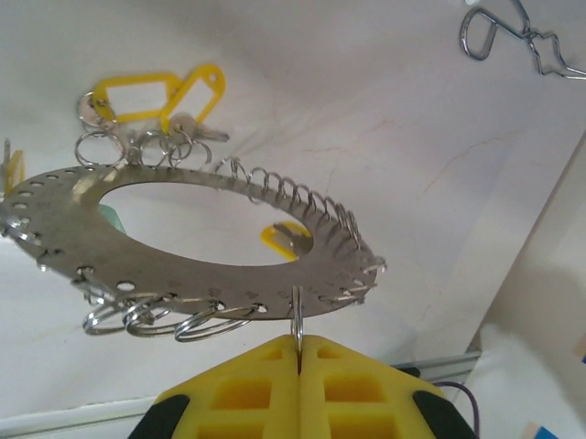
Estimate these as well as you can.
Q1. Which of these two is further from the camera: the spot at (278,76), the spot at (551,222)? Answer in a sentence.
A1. Depth comparison of the spot at (278,76) and the spot at (551,222): the farther is the spot at (551,222).

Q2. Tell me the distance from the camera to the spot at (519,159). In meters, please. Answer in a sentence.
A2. The spot at (519,159) appears at a camera distance of 0.453 metres.

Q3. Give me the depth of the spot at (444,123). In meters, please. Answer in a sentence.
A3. From the viewpoint of this photo, the spot at (444,123) is 0.343 metres away.

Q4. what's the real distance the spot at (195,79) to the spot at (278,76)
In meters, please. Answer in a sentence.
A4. The distance from the spot at (195,79) to the spot at (278,76) is 0.055 metres.

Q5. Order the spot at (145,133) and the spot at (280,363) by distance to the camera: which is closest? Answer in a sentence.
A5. In the comparison between the spot at (145,133) and the spot at (280,363), the closer to the camera is the spot at (280,363).

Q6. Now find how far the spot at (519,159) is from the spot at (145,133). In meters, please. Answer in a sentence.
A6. Between the spot at (145,133) and the spot at (519,159), the distance is 0.449 metres.

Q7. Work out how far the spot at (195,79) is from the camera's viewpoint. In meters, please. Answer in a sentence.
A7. Judging by eye, the spot at (195,79) is 0.204 metres from the camera.

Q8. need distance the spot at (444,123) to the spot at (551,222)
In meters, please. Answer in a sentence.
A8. The vector from the spot at (444,123) to the spot at (551,222) has a length of 0.404 metres.

